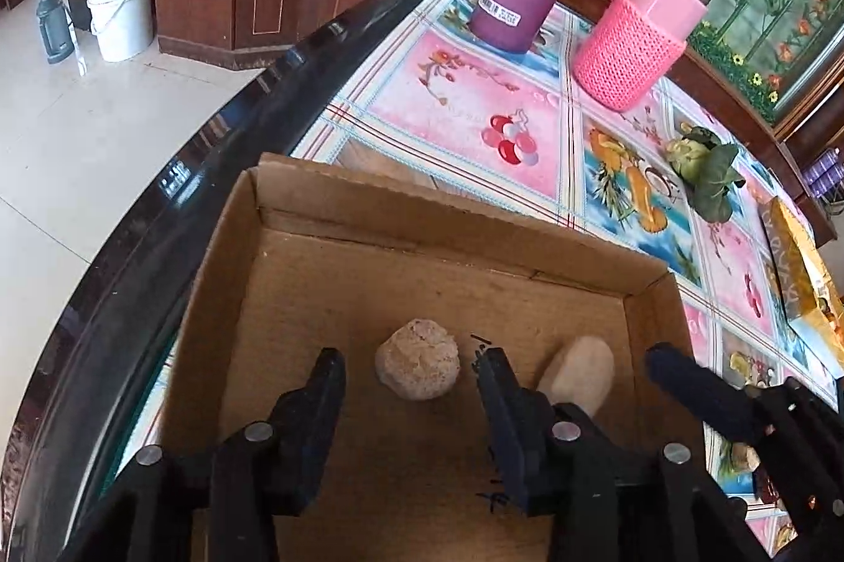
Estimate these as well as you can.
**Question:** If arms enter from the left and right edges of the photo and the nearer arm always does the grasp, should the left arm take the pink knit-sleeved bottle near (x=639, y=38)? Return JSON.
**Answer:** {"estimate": "no"}

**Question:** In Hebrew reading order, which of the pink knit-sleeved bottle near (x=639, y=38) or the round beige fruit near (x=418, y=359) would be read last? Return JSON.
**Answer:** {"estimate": "the round beige fruit"}

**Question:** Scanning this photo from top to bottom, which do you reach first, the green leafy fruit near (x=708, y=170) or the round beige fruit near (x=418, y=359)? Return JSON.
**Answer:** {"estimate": "the green leafy fruit"}

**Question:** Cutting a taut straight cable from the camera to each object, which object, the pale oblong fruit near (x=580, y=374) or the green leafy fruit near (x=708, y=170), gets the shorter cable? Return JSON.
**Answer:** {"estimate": "the pale oblong fruit"}

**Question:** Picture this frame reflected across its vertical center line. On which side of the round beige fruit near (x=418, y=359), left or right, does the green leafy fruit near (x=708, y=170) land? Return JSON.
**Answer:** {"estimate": "left"}

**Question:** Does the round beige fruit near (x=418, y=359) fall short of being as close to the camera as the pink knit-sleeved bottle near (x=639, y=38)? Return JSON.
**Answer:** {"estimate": "no"}

